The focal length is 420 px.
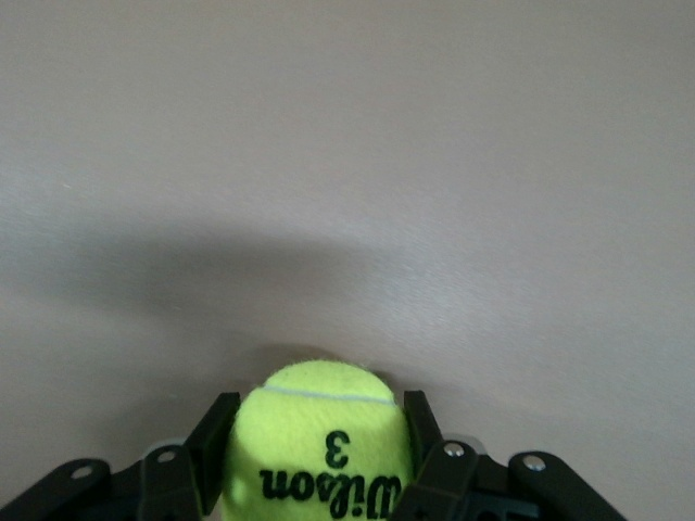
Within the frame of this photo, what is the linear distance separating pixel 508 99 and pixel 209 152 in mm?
133

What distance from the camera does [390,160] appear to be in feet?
0.59

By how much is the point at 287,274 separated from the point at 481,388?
95 millimetres

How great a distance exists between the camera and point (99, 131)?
0.554ft

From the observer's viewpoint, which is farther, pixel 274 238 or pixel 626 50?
pixel 626 50

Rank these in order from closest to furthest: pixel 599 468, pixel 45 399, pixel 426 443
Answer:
pixel 426 443, pixel 45 399, pixel 599 468

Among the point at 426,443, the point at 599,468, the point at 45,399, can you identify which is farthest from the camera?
the point at 599,468

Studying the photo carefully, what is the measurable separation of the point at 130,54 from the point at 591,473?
265mm

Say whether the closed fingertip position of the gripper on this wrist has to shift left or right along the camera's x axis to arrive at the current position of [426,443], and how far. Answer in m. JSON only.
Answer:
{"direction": "right", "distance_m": 0.033}

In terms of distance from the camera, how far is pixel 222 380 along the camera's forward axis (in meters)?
0.17

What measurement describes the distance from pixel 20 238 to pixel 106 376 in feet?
0.21

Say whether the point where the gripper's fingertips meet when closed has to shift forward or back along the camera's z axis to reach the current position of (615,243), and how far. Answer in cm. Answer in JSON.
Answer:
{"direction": "forward", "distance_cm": 2.4}

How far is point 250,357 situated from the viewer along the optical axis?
16.9 cm

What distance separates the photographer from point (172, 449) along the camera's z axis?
0.387 ft

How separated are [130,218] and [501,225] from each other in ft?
0.51

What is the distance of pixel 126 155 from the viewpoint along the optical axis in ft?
0.56

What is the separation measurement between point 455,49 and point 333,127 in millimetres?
66

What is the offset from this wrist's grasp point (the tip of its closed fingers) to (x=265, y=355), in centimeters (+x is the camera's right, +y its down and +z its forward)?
(-2.3, -2.2, 0.6)

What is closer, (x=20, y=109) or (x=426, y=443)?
(x=426, y=443)

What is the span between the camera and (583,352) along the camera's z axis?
18.3cm

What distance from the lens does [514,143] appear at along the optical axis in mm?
185

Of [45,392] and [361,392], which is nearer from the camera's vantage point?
[361,392]

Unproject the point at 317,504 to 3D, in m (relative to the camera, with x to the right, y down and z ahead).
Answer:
(-0.009, 0.065, 0.112)

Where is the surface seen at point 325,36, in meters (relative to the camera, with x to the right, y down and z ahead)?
(-0.011, -0.098, 0.180)

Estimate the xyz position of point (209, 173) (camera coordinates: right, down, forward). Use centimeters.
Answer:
(-5.8, -3.7, 17.2)

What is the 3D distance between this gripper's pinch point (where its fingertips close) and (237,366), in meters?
0.04

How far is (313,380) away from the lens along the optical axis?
0.14m
